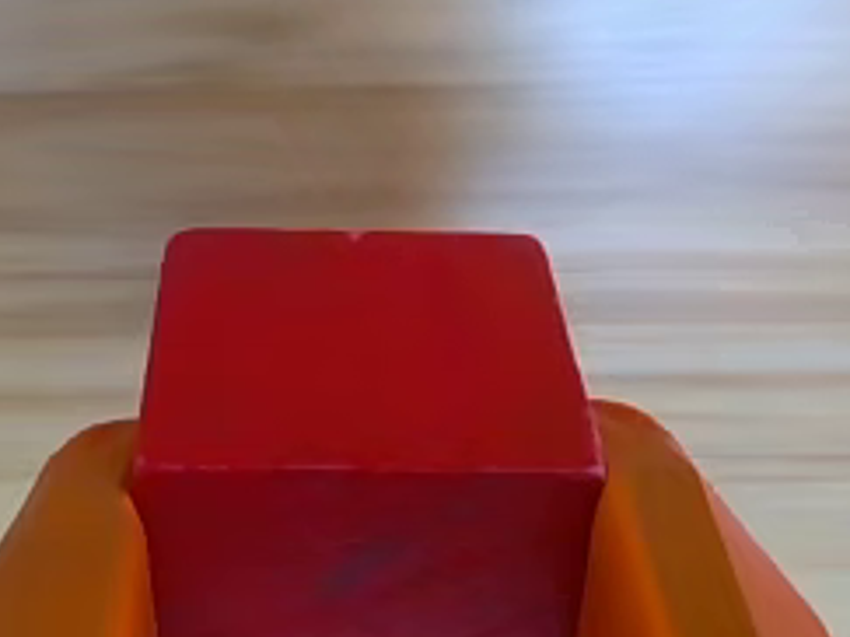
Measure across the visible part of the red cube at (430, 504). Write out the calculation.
Physical size ≈ 4.0 cm
Opposite edges: (130, 500), (599, 507)
Size in the image = √((599 − 130)² + (507 − 500)²) = 469 px
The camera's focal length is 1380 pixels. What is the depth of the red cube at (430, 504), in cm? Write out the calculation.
Depth = focal length × physical size / size in the image = 1380 × 4.0 / 469 = 11.8 cm
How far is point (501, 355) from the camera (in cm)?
12.5
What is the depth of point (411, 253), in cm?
13.8
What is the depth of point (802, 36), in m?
0.171
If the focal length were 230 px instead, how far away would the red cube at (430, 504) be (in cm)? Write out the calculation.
Depth = focal length × physical size / size in the image = 230 × 4.0 / 469 = 2.0 cm
